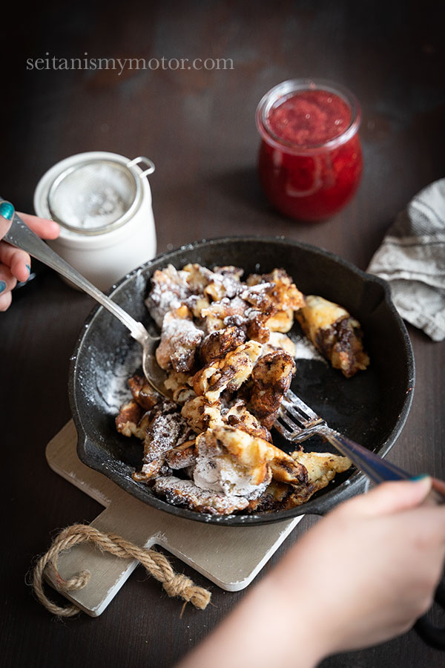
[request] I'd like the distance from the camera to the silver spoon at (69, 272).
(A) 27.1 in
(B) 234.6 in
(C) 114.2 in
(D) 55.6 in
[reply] (A) 27.1 in
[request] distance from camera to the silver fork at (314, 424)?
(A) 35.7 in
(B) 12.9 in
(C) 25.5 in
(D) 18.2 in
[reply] (C) 25.5 in
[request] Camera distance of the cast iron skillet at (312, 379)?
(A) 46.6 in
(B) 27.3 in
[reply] (B) 27.3 in
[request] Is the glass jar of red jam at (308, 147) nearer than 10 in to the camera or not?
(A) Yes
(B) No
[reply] (B) No
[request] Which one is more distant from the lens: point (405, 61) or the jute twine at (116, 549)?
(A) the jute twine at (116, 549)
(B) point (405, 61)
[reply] (B) point (405, 61)
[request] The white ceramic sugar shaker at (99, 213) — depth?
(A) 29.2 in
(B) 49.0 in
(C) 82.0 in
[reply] (A) 29.2 in
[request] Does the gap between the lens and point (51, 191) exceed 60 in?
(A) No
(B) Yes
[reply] (A) No
